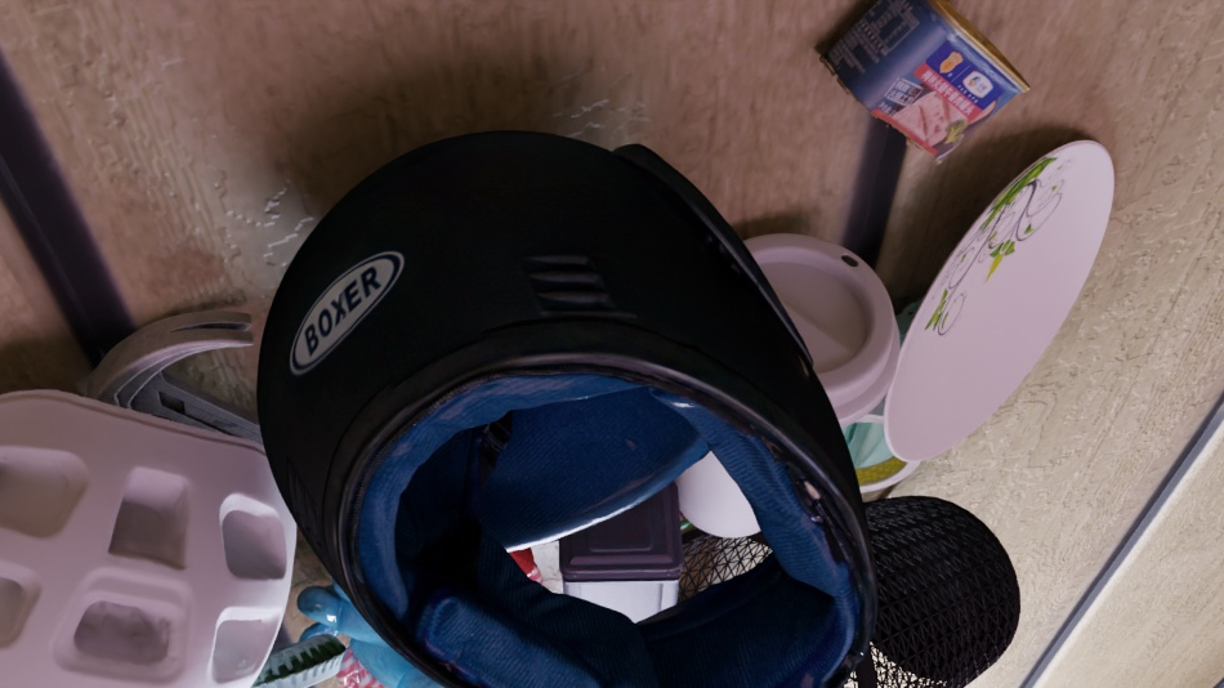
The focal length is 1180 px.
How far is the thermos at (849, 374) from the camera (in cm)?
76.7
